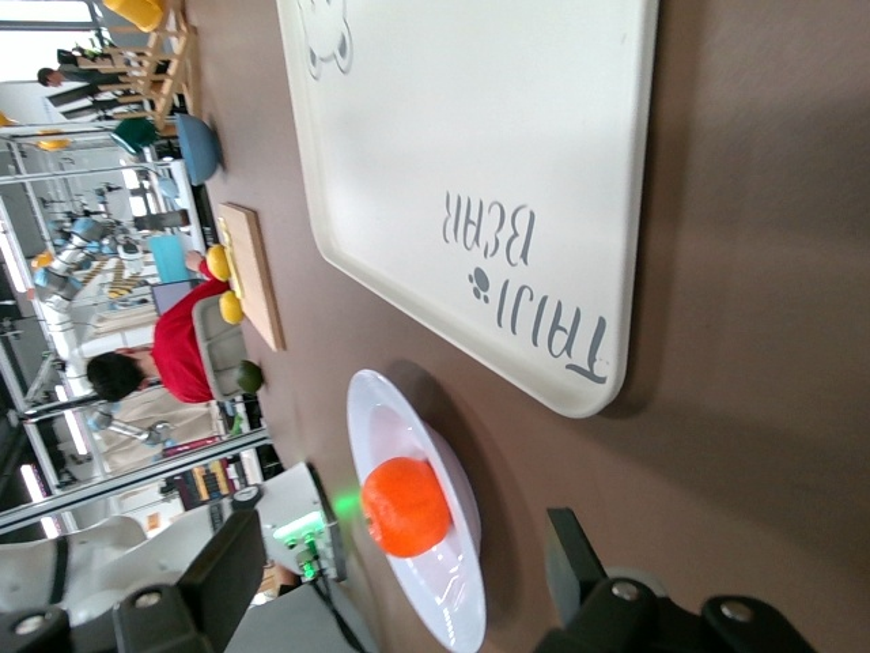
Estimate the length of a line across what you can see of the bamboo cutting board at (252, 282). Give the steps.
Actual size: about 24.8 cm
Edges: (234, 205), (266, 342)
Apparent size = sqrt((266 - 234)^2 + (342 - 205)^2) = 141 px
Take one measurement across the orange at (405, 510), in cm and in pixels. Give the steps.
Actual size: about 7.0 cm
Edges: (386, 462), (422, 553)
Apparent size = sqrt((422 - 386)^2 + (553 - 462)^2) = 98 px
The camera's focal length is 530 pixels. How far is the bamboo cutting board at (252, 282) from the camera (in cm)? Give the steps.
Depth = focal length * actual size / apparent size = 530 * 24.8 / 141 = 93.2 cm
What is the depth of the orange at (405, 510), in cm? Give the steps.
Depth = focal length * actual size / apparent size = 530 * 7.0 / 98 = 37.9 cm
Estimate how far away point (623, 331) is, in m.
0.196
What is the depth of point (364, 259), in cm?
43.4
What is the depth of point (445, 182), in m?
0.291
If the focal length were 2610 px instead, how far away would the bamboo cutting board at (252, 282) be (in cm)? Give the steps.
Depth = focal length * actual size / apparent size = 2610 * 24.8 / 141 = 459.1 cm
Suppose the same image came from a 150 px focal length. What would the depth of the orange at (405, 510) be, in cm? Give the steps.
Depth = focal length * actual size / apparent size = 150 * 7.0 / 98 = 10.7 cm
